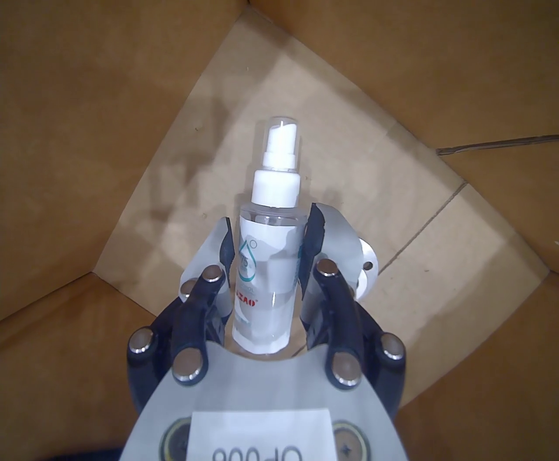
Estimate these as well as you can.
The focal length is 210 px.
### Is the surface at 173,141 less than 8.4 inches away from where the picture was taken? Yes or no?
Yes.

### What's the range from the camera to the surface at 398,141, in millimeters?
130 millimeters.

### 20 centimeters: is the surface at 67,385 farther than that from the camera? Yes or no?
No.

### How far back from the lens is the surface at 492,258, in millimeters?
145 millimeters.

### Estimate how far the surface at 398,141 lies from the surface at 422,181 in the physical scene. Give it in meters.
0.032 meters.

